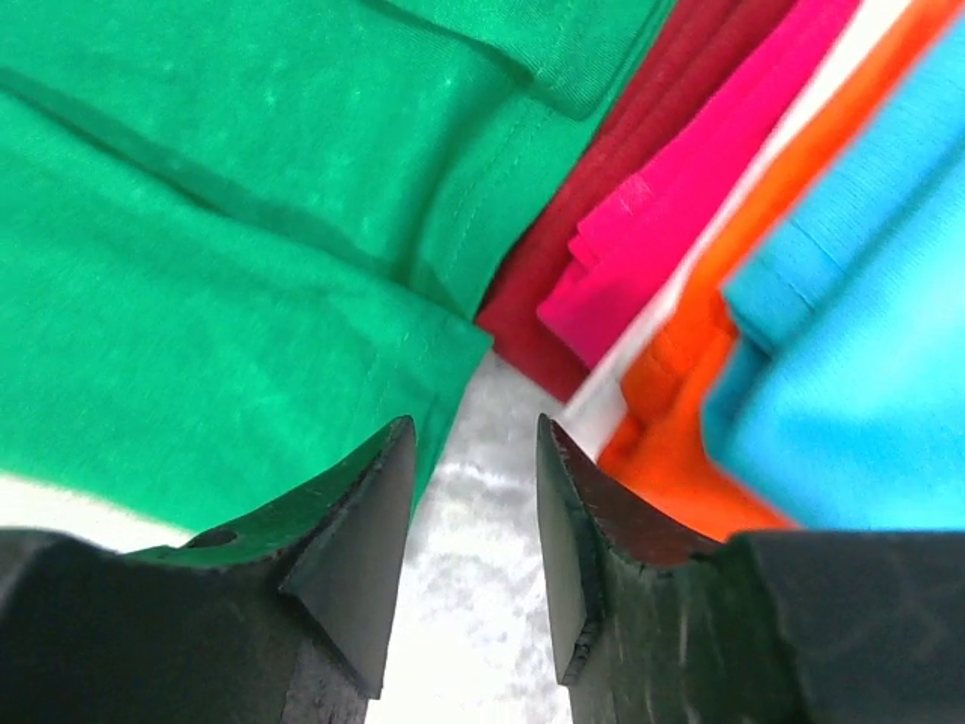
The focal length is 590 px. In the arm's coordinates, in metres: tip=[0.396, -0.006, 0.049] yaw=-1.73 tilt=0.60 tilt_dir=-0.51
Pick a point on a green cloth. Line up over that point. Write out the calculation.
Green cloth: at (266, 202)
Spot straight below the gripper: (454, 390)
Error right in the picture ≈ -0.048 m
Error up in the picture ≈ 0.055 m
Picture right, in the arm's axes = (cos(yaw), sin(yaw)) = (cos(-1.73), sin(-1.73)) = (-0.159, -0.987)
Picture up, in the arm's axes = (-sin(yaw), cos(yaw)) = (0.987, -0.159)
Move = error right · picture right + error up · picture up = -0.048 · (-0.159, -0.987) + 0.055 · (0.987, -0.159) = (0.062, 0.039) m
Goal = tip + move = (0.396, -0.006) + (0.062, 0.039) = (0.458, 0.033) m
Distance to move = √(0.062² + 0.039²) = 0.073 m
Lined up before moving (within 0.02 m)? 0.073 ≥ 0.02, so no
